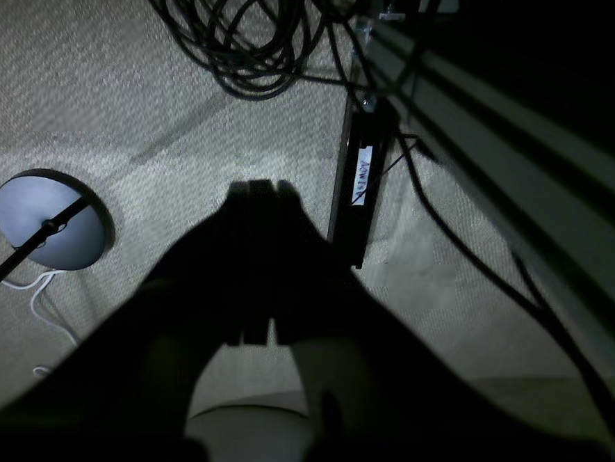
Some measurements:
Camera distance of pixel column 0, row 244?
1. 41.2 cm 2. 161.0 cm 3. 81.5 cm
3
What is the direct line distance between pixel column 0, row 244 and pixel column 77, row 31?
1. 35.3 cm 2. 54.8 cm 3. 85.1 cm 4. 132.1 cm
2
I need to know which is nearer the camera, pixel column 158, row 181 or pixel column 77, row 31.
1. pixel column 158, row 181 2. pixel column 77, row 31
2
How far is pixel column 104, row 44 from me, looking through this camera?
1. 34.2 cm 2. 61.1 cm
2
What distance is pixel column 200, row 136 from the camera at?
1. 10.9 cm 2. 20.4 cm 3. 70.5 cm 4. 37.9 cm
3
